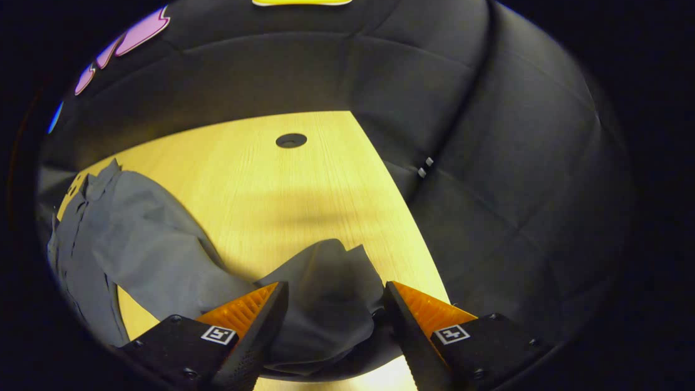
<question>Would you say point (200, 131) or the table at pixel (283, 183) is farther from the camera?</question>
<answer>point (200, 131)</answer>
